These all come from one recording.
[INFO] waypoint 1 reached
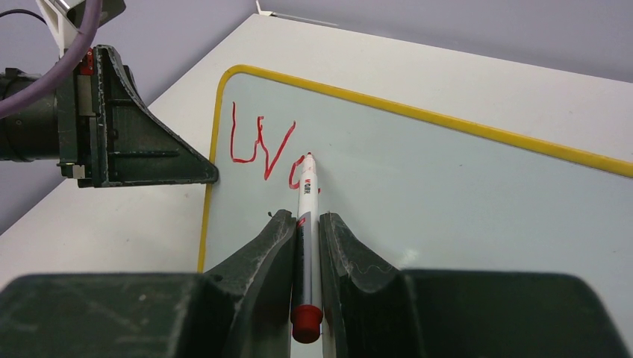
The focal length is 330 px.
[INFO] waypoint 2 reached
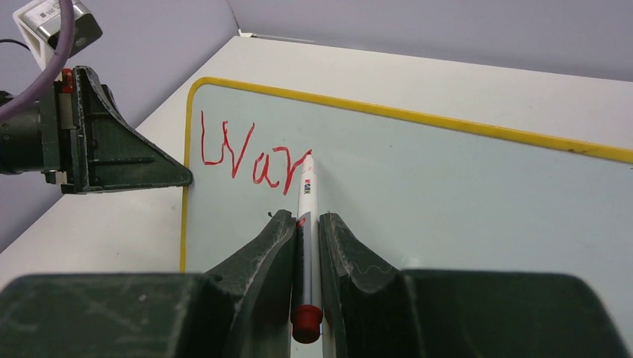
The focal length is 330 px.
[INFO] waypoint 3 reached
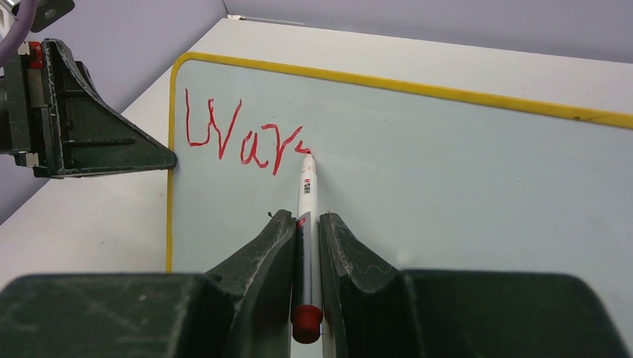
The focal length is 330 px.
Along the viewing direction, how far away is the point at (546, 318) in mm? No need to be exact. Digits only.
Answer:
30
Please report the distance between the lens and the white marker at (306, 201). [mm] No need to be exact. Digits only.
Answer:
152
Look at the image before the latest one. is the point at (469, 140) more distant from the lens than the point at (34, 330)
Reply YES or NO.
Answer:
YES.
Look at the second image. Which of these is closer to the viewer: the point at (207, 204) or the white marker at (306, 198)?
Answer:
white marker at (306, 198)
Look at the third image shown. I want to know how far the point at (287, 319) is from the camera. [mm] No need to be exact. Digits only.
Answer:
98
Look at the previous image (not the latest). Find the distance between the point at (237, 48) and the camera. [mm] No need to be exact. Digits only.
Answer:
767
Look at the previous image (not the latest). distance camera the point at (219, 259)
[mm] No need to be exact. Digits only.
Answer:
292
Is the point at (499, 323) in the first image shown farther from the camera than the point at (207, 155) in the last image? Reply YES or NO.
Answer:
NO.
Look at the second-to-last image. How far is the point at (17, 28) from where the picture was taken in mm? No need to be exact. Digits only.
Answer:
461
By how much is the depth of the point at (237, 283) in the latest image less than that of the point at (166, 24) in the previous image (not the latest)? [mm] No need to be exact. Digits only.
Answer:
585
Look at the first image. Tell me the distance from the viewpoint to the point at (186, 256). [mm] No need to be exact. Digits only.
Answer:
412
